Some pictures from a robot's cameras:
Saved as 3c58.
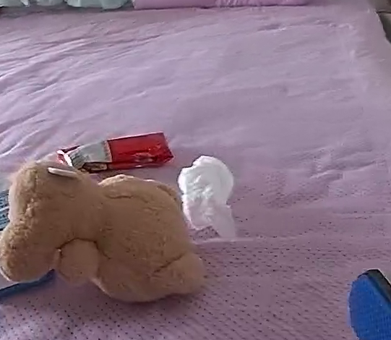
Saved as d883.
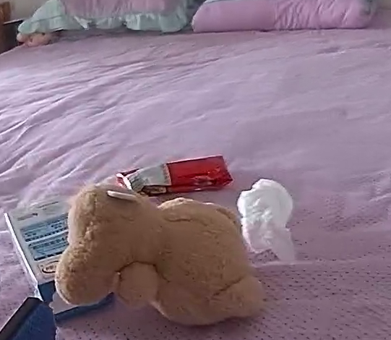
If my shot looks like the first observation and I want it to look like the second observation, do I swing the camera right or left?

Left.

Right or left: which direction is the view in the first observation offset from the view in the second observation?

Right.

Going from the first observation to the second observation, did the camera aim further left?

Yes.

